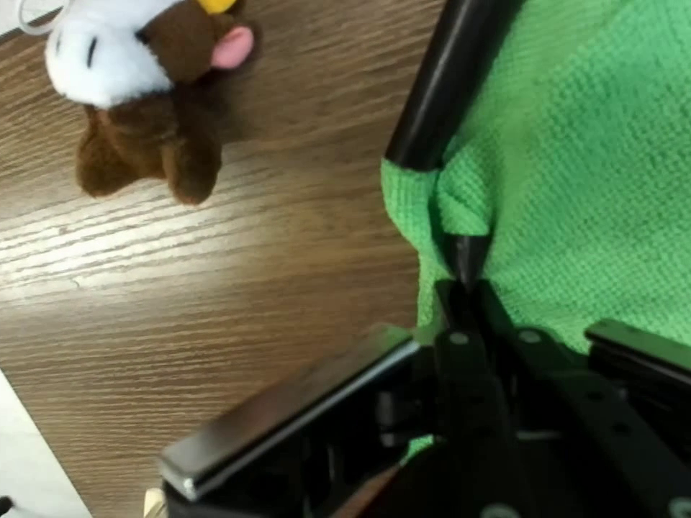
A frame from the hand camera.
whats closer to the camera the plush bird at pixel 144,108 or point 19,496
For the plush bird at pixel 144,108 versus point 19,496, closer to the camera is the plush bird at pixel 144,108.
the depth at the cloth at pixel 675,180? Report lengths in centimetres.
In camera coordinates, the cloth at pixel 675,180 has a depth of 13.5 cm.
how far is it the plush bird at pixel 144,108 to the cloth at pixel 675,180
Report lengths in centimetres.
The segment joining the plush bird at pixel 144,108 and the cloth at pixel 675,180 has a length of 14.2 cm.
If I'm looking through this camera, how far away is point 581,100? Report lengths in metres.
Point 581,100 has a depth from the camera of 0.132 m.
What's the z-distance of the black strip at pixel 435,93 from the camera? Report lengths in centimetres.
The estimated depth of the black strip at pixel 435,93 from the camera is 13.4 cm.
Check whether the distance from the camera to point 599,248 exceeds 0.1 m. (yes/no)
Yes
